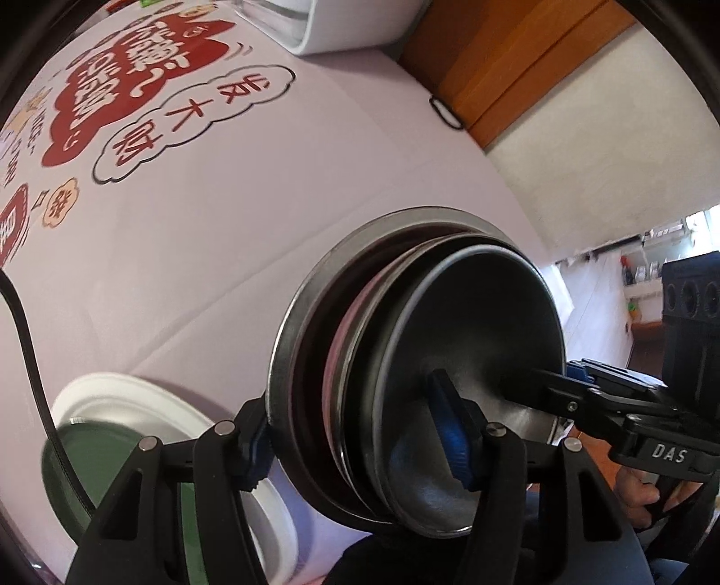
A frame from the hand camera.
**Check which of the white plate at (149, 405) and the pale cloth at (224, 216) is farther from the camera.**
The pale cloth

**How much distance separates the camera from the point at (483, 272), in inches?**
3.9 inches

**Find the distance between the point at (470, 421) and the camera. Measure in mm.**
77 millimeters

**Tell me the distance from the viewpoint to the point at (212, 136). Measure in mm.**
179 millimeters

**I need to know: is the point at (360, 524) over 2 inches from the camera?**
Yes

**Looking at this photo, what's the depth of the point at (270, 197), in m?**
0.186 meters

